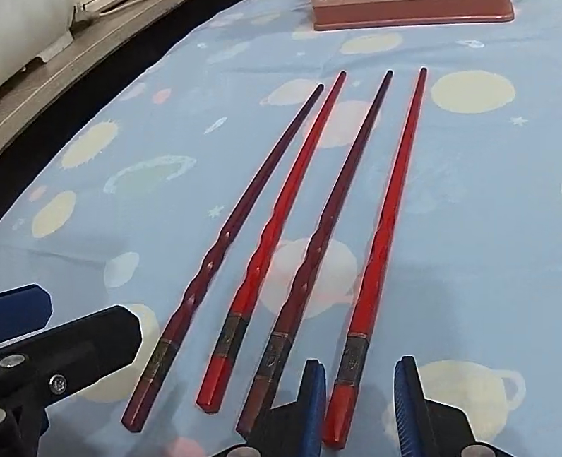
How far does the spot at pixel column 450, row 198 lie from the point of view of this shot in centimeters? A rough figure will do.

18 cm

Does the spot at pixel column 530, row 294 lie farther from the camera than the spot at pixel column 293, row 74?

No

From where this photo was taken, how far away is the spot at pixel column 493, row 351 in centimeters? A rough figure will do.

13 cm

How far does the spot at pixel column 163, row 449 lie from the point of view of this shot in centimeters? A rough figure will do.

14 cm

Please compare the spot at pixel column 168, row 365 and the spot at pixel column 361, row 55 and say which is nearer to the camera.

The spot at pixel column 168, row 365

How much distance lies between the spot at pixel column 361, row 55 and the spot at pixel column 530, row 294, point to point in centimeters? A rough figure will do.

24 cm

